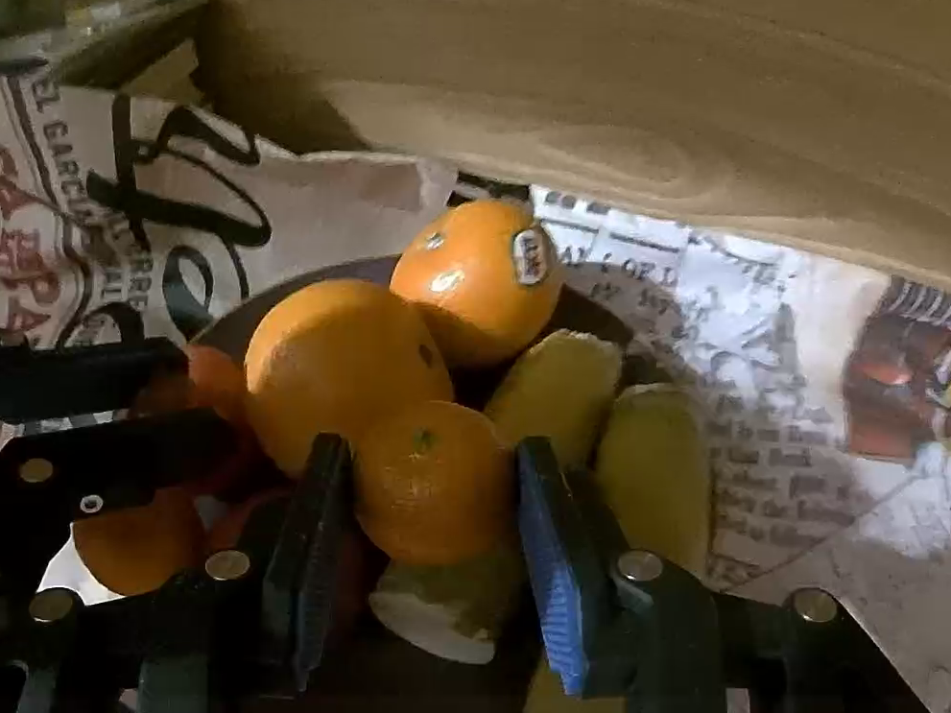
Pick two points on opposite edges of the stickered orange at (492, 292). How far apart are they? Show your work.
True size ≈ 5.5 cm
Opposite edges: (437, 219), (531, 343)
Size in pixels = √((531 - 437)² + (343 - 219)²) = 156 px
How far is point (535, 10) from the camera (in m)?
0.21
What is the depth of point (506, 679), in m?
0.13
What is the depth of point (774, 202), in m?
0.21
